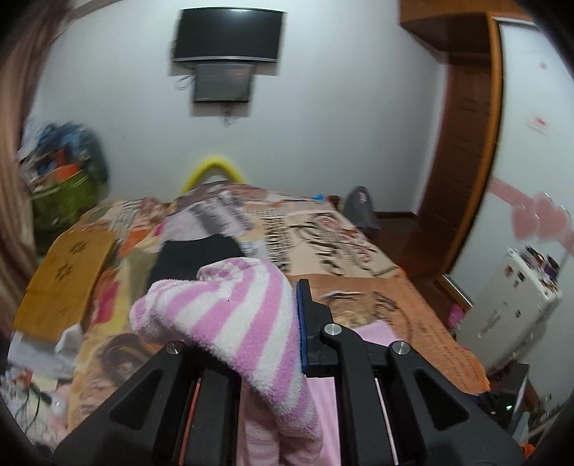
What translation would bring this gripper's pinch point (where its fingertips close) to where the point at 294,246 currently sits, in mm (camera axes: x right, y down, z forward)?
(18, 8, 469)

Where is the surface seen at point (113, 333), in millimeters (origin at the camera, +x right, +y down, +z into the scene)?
(-354, 209, 307)

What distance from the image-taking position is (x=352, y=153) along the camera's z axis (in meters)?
1.716

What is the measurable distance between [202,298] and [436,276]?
167.9 cm

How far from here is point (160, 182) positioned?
1402 mm

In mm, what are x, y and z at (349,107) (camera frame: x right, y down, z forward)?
(487, -972, 1499)

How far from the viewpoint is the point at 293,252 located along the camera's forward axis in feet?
1.812

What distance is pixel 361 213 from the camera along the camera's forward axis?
5.600ft

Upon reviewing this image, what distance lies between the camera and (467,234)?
1.069 m

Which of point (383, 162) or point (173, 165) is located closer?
point (173, 165)

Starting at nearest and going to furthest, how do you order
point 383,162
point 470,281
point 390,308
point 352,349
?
point 352,349 < point 390,308 < point 470,281 < point 383,162

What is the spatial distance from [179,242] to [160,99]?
4.033 ft

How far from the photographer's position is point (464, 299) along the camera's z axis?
1.039 m

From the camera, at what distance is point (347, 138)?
5.358 ft

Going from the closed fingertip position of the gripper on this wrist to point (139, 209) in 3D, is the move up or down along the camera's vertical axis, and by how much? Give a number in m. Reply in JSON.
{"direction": "up", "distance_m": 0.134}

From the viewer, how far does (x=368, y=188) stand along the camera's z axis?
1.945 metres

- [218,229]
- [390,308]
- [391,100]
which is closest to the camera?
[390,308]

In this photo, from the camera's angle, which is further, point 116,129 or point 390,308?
point 116,129

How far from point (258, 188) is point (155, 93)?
109.0cm

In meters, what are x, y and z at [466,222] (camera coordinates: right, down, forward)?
(1.117, -0.051, 1.048)

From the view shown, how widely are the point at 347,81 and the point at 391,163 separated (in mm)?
887

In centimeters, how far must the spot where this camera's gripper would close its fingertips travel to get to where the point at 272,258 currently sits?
42.1

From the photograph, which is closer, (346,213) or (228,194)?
(228,194)

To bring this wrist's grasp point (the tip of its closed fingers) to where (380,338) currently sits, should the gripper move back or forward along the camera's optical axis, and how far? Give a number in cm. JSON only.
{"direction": "forward", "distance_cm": 20.9}

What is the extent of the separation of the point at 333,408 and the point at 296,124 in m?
1.620

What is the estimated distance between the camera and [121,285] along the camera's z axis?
0.426 meters

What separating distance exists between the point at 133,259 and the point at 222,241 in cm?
24.1
